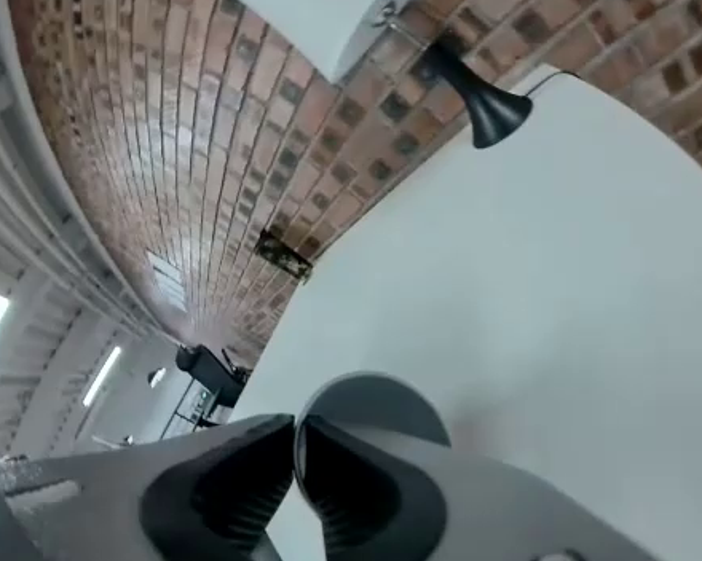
what is distance of point [118, 107] to the camera
I need it in cm.
46.4 cm

What is the Euclidean distance between point [118, 107] and point [393, 257]? I need it in cm.
96.1 cm

So how far away from us is point [228, 254] in this picture? I need it in cm.
98.6 cm

Depth of point [501, 179] from the viewer? I need it in cm.
23.8 cm

